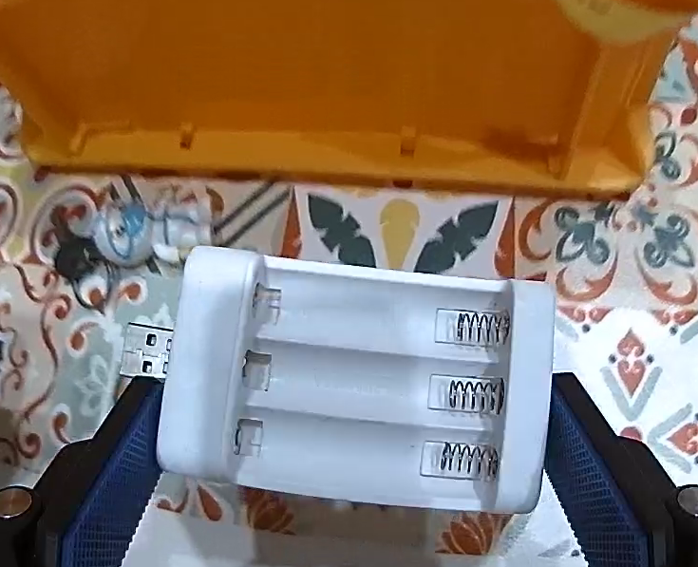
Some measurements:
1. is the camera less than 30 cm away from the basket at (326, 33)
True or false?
true
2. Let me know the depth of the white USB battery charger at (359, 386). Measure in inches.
approximately 4.4 in
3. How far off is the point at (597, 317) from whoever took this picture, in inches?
approximately 8.2 in
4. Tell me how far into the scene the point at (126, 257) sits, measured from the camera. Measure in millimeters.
approximately 226 mm
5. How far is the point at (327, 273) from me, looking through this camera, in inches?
approximately 4.6 in
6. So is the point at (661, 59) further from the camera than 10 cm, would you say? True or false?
true
